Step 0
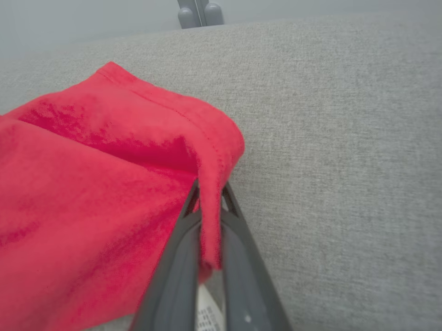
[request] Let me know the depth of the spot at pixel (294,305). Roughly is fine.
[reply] Around 11 centimetres.
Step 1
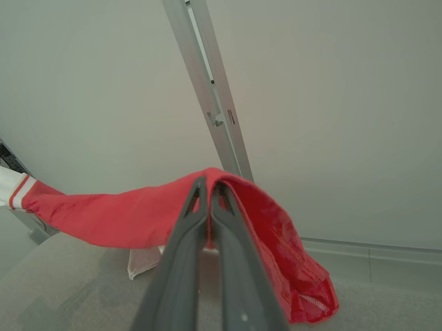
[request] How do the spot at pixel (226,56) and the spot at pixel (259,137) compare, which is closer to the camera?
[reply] The spot at pixel (226,56).
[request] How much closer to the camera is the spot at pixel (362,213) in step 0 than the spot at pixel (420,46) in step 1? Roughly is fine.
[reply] 23 centimetres.
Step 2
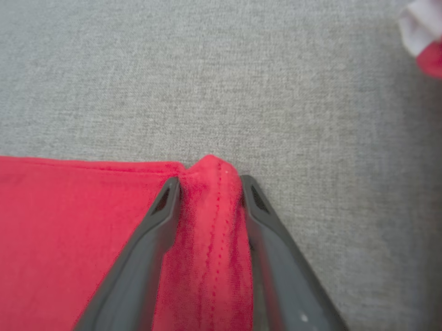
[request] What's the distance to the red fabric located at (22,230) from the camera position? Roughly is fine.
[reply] Around 10 centimetres.
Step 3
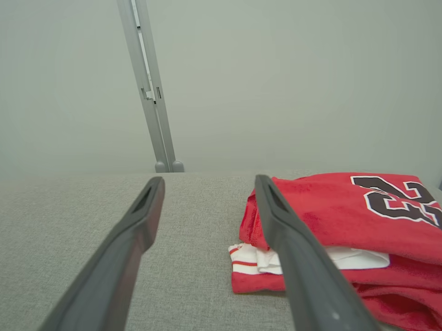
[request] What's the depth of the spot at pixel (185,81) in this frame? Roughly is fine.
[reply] Around 70 centimetres.
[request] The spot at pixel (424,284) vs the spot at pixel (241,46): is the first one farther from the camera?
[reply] No.
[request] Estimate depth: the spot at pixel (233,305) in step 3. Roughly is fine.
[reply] Around 22 centimetres.
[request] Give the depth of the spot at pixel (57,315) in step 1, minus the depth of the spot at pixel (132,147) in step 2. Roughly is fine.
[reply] 23 centimetres.
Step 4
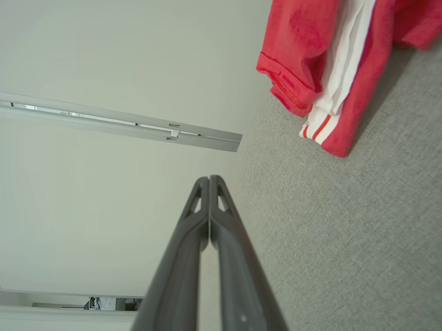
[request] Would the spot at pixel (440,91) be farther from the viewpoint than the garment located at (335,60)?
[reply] No.
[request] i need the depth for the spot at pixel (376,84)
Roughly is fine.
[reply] Around 15 centimetres.
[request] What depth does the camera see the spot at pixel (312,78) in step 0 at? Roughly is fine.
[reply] Around 18 centimetres.
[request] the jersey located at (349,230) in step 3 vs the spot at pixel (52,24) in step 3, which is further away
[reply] The spot at pixel (52,24) in step 3.
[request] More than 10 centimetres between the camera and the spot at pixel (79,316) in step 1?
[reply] Yes.
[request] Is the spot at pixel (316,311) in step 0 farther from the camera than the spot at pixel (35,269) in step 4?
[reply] No.
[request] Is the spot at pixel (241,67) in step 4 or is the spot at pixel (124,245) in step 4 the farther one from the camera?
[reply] The spot at pixel (124,245) in step 4.
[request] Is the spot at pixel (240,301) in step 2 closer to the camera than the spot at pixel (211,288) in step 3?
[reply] Yes.
